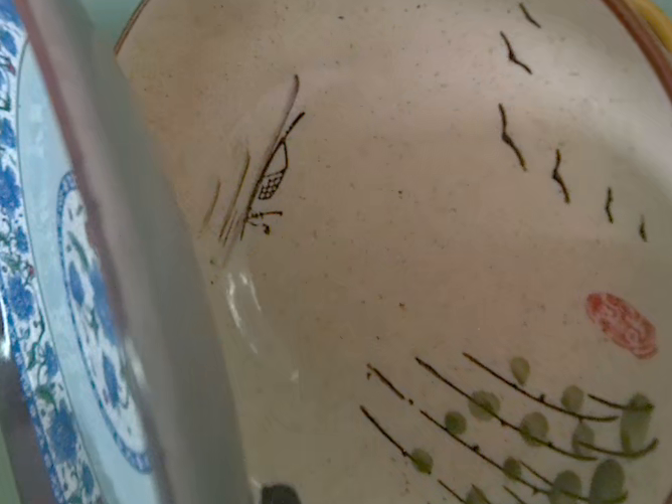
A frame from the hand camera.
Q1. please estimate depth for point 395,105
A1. Its depth is about 0.18 meters.

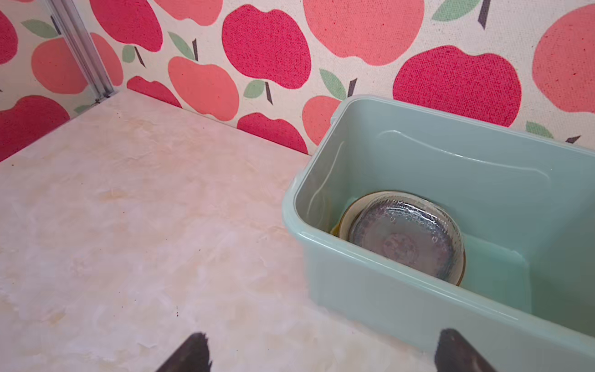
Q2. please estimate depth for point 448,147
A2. Its depth is about 0.43 meters.

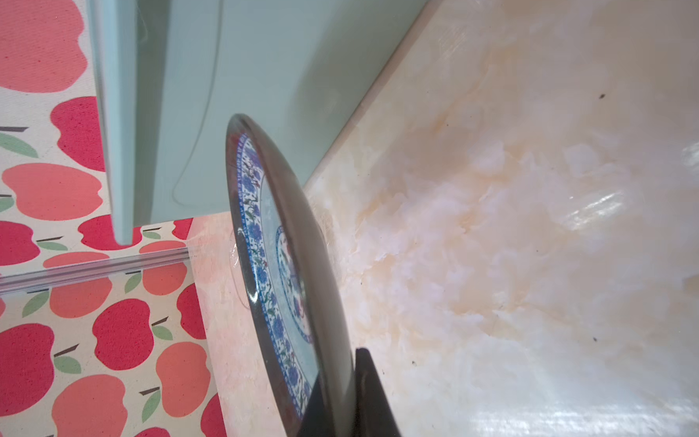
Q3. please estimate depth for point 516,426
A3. Its depth is about 0.19 meters.

